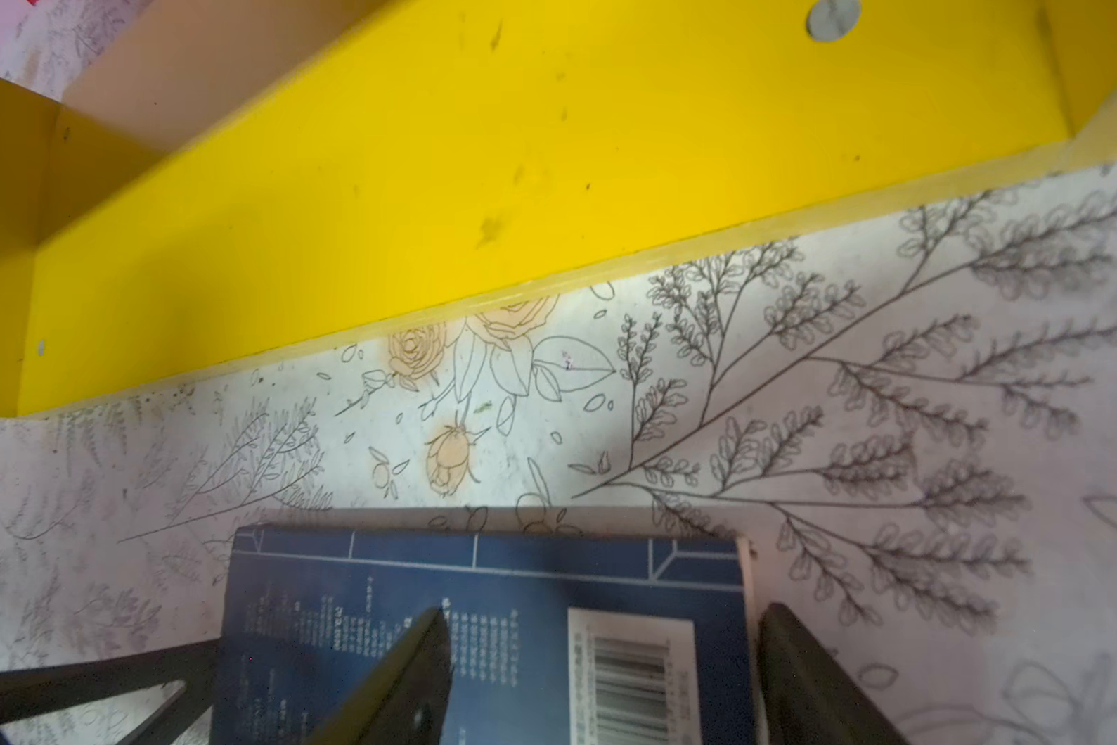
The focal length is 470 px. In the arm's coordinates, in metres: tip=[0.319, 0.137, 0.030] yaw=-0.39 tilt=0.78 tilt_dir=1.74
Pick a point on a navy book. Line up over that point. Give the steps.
Navy book: at (600, 701)
Going straight down, the gripper lands at: (618, 623)
Error right in the picture ≈ -0.005 m
Error up in the picture ≈ -0.015 m
Picture right, in the arm's axes = (cos(yaw), sin(yaw)) = (cos(-0.39), sin(-0.39)) = (0.925, -0.380)
Picture up, in the arm's axes = (-sin(yaw), cos(yaw)) = (0.380, 0.925)
Move = error right * picture right + error up * picture up = -0.005 * (0.925, -0.380) + (-0.015) * (0.380, 0.925) = (-0.010, -0.012) m
Goal = tip + move = (0.319, 0.137) + (-0.010, -0.012) = (0.309, 0.125) m
Distance to move = sqrt((-0.010)^2 + (-0.012)^2) = 0.016 m
Lined up before moving (within 0.02 m)? 0.016 < 0.02, so yes
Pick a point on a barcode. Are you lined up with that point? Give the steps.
Barcode: at (628, 665)
Going straight down, the gripper lands at: (618, 623)
Error right in the picture ≈ 0.002 m
Error up in the picture ≈ -0.008 m
Picture right, in the arm's axes = (cos(yaw), sin(yaw)) = (cos(-0.39), sin(-0.39)) = (0.925, -0.380)
Picture up, in the arm's axes = (-sin(yaw), cos(yaw)) = (0.380, 0.925)
Move = error right * picture right + error up * picture up = 0.002 * (0.925, -0.380) + (-0.008) * (0.380, 0.925) = (-0.001, -0.008) m
Goal = tip + move = (0.319, 0.137) + (-0.001, -0.008) = (0.318, 0.129) m
Distance to move = sqrt((-0.001)^2 + (-0.008)^2) = 0.008 m
Lined up (within 0.02 m)? 0.008 < 0.02, so yes
